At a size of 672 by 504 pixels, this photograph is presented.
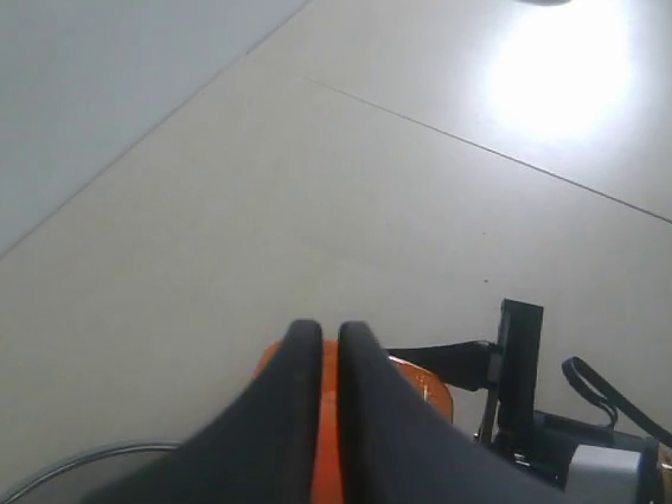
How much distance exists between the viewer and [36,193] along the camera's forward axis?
0.519 m

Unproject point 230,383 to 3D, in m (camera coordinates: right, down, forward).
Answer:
(-0.082, 0.103, 0.462)

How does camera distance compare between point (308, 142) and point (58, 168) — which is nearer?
point (58, 168)

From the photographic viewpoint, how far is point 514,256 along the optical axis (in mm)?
592

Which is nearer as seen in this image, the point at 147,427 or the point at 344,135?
the point at 147,427

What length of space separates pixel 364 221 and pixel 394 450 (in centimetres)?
52.9

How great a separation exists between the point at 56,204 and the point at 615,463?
501mm

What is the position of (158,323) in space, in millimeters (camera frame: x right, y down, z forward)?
(-147, 59, 488)

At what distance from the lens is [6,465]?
40.4 centimetres

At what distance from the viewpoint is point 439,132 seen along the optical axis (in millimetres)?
711

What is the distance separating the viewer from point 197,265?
1.742 ft

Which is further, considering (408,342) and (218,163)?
(218,163)

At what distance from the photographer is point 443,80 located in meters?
0.786

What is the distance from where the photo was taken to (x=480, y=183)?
0.659 metres

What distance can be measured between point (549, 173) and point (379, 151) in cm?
20.3

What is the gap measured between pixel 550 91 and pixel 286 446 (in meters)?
0.830

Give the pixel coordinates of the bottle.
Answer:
(424, 386)

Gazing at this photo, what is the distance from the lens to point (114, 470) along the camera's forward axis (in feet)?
1.119
